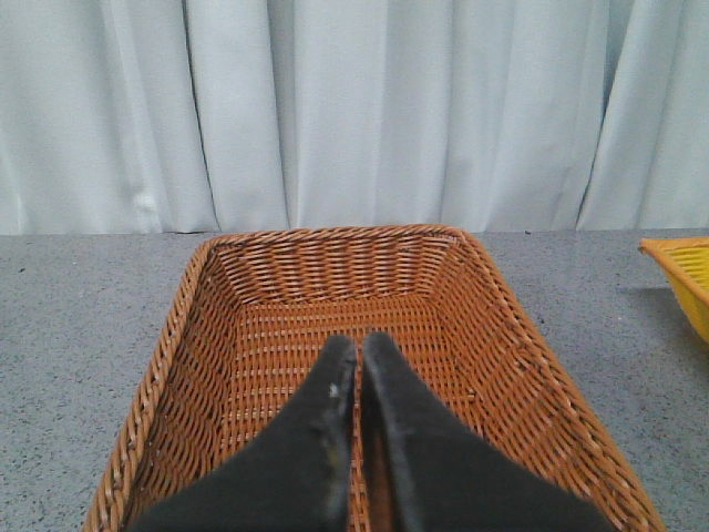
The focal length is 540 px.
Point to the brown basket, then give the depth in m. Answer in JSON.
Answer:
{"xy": [499, 321], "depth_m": 0.378}

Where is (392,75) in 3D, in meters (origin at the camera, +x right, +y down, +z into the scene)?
(0.038, -0.173, 0.563)

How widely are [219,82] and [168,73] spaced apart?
0.161 ft

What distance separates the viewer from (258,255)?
47.9 cm

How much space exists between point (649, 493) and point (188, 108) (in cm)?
50.8

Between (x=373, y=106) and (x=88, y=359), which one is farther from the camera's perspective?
(x=373, y=106)

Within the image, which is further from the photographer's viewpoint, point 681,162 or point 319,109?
point 681,162

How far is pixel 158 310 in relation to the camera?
0.492 m

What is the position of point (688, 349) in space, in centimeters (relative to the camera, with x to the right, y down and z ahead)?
(27.2, 8.6, 45.1)

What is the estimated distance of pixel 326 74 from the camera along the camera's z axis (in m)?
0.560

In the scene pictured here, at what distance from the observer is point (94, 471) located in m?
0.334

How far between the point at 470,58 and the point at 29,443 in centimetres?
51.9

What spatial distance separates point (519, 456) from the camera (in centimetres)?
31.5

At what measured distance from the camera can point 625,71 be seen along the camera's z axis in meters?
0.567

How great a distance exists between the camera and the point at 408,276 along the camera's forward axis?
1.622ft

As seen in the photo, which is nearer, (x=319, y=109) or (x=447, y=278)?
(x=447, y=278)

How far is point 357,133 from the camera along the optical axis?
0.589 metres

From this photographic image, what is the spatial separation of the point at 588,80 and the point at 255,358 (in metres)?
0.435
